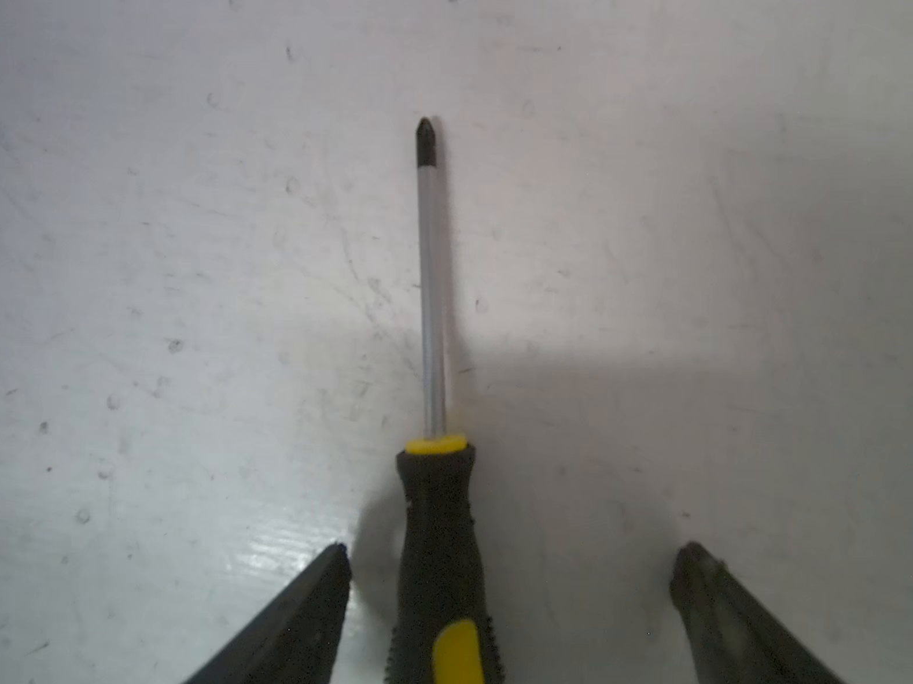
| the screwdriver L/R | Left |
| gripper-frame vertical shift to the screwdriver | Down by 0.002 m |
